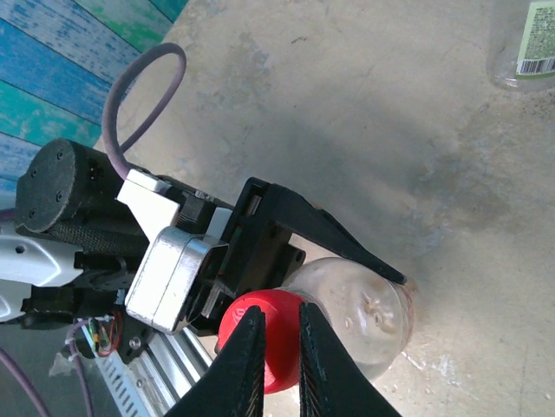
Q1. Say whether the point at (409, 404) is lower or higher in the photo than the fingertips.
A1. In the photo, the point at (409, 404) appears lower than the fingertips.

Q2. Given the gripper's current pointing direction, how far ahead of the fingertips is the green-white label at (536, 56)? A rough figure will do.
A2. The green-white label at (536, 56) is 0.21 meters ahead.

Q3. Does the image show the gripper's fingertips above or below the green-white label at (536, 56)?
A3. The gripper's fingertips appear below the green-white label at (536, 56) in the image.

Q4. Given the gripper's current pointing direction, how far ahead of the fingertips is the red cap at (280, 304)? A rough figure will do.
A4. The red cap at (280, 304) is 0.01 meters ahead.

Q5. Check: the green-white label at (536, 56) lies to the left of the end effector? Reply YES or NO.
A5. NO.

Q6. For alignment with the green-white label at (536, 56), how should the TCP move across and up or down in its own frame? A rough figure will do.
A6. The gripper should go 0.19 meters to the right and 0.06 meters up.

